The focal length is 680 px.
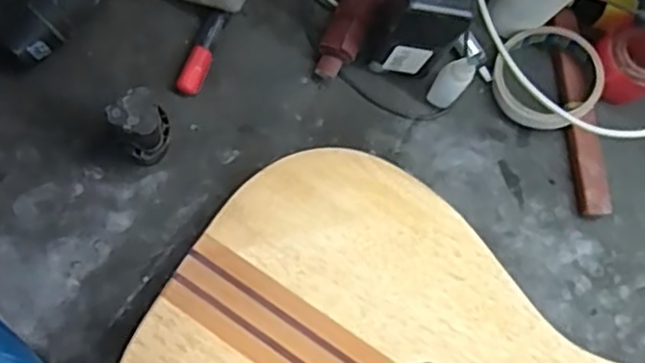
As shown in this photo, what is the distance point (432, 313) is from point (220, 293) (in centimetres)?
15.8

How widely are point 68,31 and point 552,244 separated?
1.464ft

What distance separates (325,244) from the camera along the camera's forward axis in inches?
21.13

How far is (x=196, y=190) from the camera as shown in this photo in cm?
56.6

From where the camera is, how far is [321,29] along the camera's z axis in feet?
1.971

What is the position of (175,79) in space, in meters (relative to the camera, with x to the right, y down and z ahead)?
(-0.132, -0.091, 0.580)

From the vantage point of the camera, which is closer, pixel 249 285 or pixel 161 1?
pixel 249 285

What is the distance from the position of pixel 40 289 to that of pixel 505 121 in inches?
16.57

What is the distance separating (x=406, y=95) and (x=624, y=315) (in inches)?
9.79

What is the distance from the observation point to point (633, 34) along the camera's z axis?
610 millimetres

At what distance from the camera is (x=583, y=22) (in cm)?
64.7

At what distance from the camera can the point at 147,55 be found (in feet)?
1.893

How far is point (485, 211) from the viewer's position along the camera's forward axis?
0.605m

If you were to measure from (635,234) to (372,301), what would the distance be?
25.0 cm

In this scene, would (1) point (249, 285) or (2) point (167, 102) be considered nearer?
(1) point (249, 285)

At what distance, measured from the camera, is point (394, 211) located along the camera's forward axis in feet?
1.815

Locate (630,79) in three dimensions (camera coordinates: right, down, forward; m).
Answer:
(0.258, -0.091, 0.607)

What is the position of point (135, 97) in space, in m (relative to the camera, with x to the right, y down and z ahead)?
(-0.141, -0.063, 0.489)

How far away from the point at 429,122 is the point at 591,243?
165 mm

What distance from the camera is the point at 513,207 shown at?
2.004ft
